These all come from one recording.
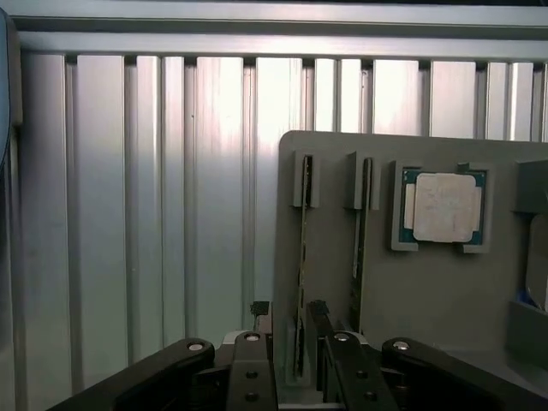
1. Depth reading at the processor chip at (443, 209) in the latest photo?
212 millimeters.
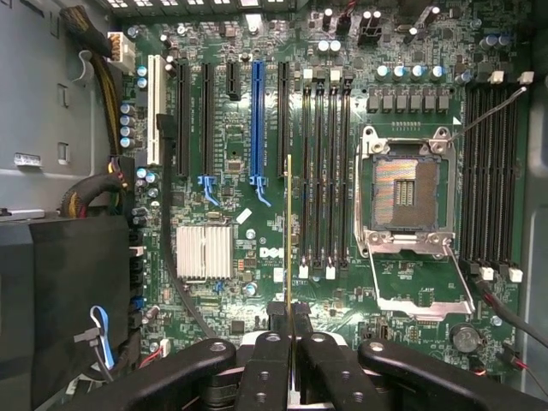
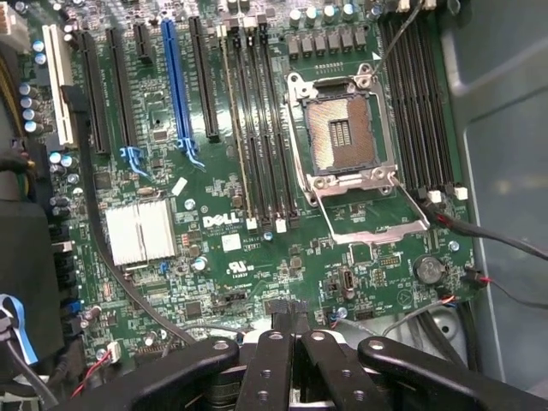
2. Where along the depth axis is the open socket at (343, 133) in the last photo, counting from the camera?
257 millimeters.
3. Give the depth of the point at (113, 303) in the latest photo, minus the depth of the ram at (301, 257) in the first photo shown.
54 millimeters.
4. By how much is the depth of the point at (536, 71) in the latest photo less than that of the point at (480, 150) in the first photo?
37 millimeters.
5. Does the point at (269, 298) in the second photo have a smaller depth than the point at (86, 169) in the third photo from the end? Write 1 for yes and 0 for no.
0
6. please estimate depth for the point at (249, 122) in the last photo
254 millimeters.
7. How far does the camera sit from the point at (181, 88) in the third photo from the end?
227 millimeters.
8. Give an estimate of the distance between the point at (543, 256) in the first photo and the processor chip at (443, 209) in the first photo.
68 millimeters.
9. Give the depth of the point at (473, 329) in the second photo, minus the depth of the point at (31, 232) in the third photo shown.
53 millimeters.
